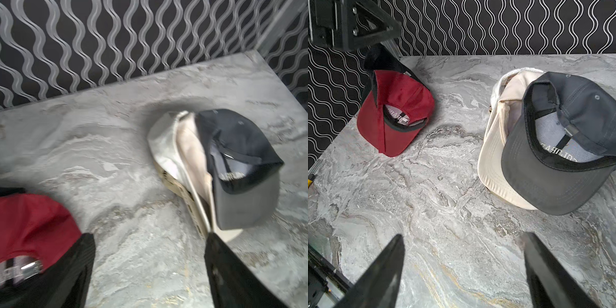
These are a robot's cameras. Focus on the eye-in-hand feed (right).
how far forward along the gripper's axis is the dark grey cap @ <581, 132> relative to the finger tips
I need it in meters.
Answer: The dark grey cap @ <581, 132>: 0.269 m.
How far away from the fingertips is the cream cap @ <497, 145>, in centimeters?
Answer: 28.5 cm from the fingertips.
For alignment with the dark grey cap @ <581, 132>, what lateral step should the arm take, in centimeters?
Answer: It comes to 21.7 cm right.
